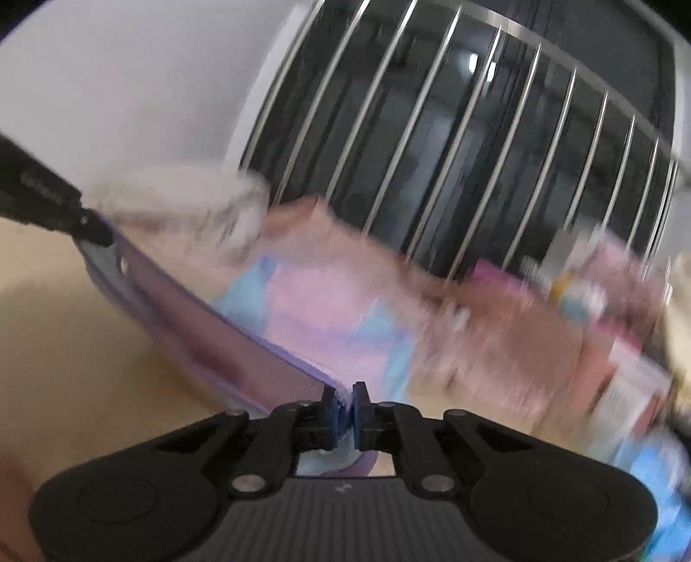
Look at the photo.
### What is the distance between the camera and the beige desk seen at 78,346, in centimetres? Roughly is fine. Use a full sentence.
From the viewpoint of this photo, the beige desk seen at 78,346 is 18 centimetres away.

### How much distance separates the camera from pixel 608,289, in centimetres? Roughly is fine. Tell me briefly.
Pixel 608,289 appears at a camera distance of 43 centimetres.

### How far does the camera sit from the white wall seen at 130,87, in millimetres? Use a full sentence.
The camera is separated from the white wall seen at 130,87 by 404 millimetres.

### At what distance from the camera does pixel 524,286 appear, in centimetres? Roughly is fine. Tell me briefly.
Pixel 524,286 appears at a camera distance of 64 centimetres.

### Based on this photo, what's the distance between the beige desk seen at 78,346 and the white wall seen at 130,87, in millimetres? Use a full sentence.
The vector from the beige desk seen at 78,346 to the white wall seen at 130,87 has a length of 562 millimetres.

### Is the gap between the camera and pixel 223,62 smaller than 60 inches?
Yep.

